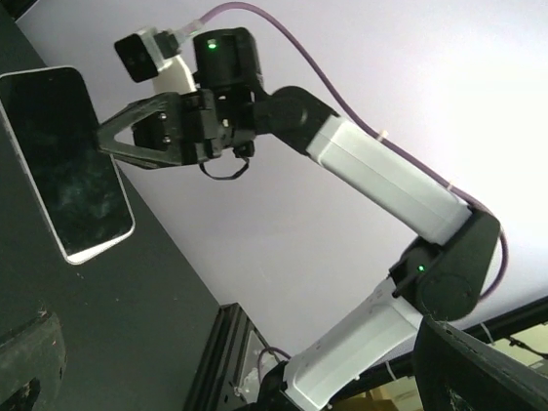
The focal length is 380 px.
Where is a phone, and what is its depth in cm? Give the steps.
Position in the image: (44, 104)
Opposite edges: (31, 70), (101, 251)
Size in pixels = √((101 - 31)² + (251 - 70)²) = 194 px
Physical size ≈ 14.4 cm
Depth = focal length · physical size / size in pixels = 380 · 14.4 / 194 = 28.2 cm
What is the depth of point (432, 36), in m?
0.627
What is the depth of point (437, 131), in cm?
66.5
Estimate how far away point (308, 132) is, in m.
0.400
